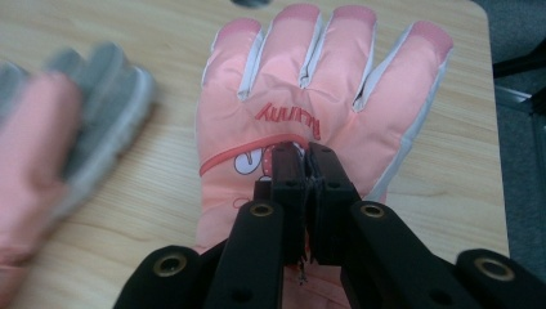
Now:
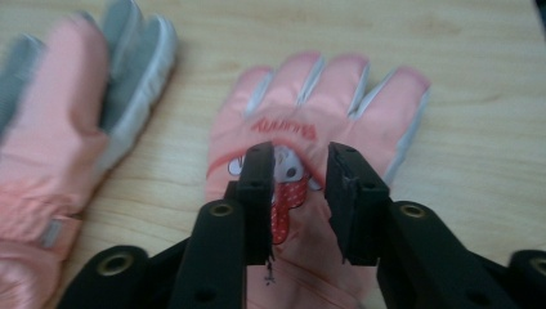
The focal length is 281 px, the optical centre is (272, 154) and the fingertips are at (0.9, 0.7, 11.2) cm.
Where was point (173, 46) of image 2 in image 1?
[149, 98]
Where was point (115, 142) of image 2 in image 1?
[74, 191]
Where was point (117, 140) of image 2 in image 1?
[77, 189]
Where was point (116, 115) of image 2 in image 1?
[79, 164]
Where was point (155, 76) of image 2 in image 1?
[125, 128]
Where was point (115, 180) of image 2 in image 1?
[71, 224]
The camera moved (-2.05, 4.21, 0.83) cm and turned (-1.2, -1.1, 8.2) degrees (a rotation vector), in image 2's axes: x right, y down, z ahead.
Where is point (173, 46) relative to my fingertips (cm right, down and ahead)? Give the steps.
Same point in image 1: (149, 98)
Lens distortion: small
Corrected for the turn = (149, 98) rotated by (1.2, 1.1, -8.2) degrees = (148, 110)
Shift in y = 110 - 46 = 64 px
Pixels from centre = 110 - 154 = -44 px
Depth = (focal length * move down - pixels from centre * move ahead) / shift = (281 * 4.21 - (-44) * 0.83) / 64 = (1183.01 - (-36.52)) / 64 = 1219.53 / 64 = 19.1 cm
Right of the camera = (x - centre x) * depth / focal length = (173 - 272) * 19.1 / 281 = -6.7 cm
Down from the camera = (y - centre y) * depth / focal length = (46 - 154) * 19.1 / 281 = -7.3 cm
Offset = (right, down, depth) - fingertips = (-6.7, -7.3, 19.1) - (0.9, 0.7, 11.2) = (-7.6, -8.0, 7.9) cm
Would closing now pinch that exact spot? no
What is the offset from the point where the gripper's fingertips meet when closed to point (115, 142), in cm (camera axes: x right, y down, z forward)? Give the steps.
Same point in image 1: (74, 191)
Lens distortion: small
Corrected for the turn = (74, 191) rotated by (1.2, 1.1, -8.2) degrees = (89, 212)
Shift in y = 212 - 142 = 70 px
Pixels from centre = 212 - 154 = 58 px
Depth = (focal length * move down - pixels from centre * move ahead) / shift = (281 * 4.21 - 58 * 0.83) / 70 = (1183.01 - 48.14) / 70 = 1134.87 / 70 = 16.2 cm
Right of the camera = (x - centre x) * depth / focal length = (115 - 272) * 16.2 / 281 = -9.1 cm
Down from the camera = (y - centre y) * depth / focal length = (142 - 154) * 16.2 / 281 = -0.7 cm
Offset = (right, down, depth) - fingertips = (-9.1, -0.7, 16.2) - (0.9, 0.7, 11.2) = (-10.0, -1.4, 5.0) cm
Would closing now pinch that exact spot? no
